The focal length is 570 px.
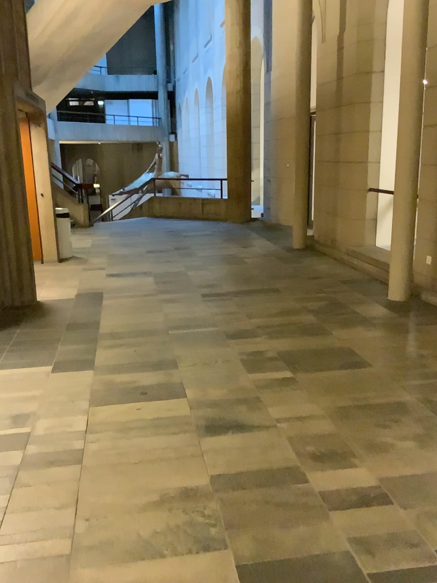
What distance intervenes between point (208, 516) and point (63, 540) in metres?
0.59

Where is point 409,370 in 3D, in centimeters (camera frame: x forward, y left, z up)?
(395, -131, -54)

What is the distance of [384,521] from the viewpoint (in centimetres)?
235

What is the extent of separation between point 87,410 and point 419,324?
296 cm

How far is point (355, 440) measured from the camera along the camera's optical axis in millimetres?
3008

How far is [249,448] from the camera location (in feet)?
9.67

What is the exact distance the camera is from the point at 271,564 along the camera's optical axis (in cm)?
211

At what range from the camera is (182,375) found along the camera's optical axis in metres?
3.94

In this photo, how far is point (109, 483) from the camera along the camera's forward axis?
264 centimetres

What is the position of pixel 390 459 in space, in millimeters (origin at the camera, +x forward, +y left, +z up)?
(2821, -838, -821)

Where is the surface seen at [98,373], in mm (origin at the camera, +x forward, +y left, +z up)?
(4005, 840, -571)

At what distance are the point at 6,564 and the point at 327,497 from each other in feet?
4.36

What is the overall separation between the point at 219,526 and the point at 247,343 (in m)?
2.32

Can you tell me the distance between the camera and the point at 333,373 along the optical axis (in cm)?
394

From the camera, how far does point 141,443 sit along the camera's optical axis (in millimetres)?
3013

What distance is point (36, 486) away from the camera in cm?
262
